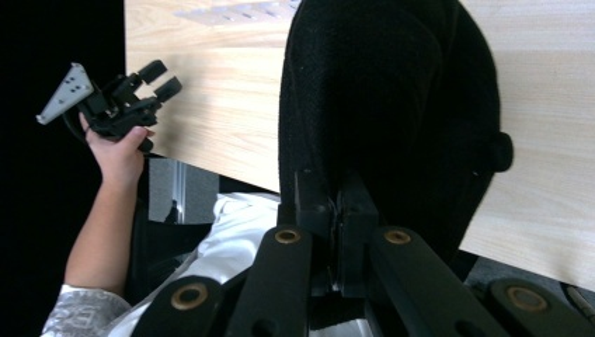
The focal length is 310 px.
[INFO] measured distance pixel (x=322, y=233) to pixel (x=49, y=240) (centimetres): 141.2
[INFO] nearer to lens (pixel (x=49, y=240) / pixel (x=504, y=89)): pixel (x=504, y=89)
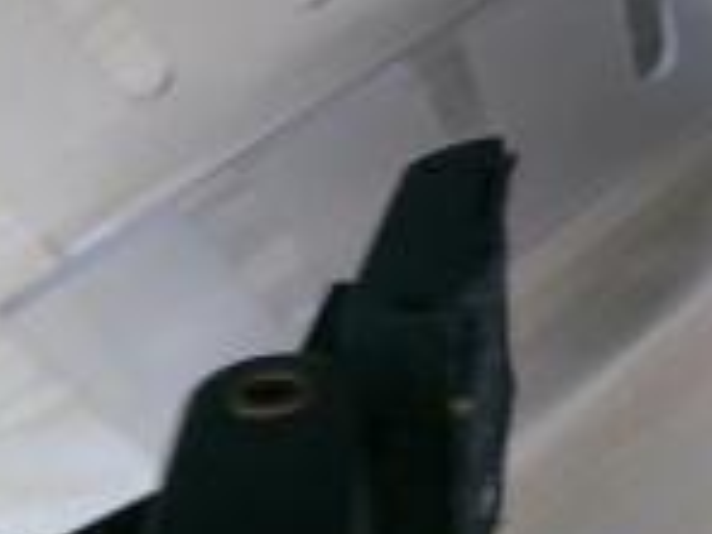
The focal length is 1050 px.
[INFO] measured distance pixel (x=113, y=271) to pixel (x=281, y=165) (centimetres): 2.7
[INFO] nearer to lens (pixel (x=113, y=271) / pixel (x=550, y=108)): pixel (x=113, y=271)
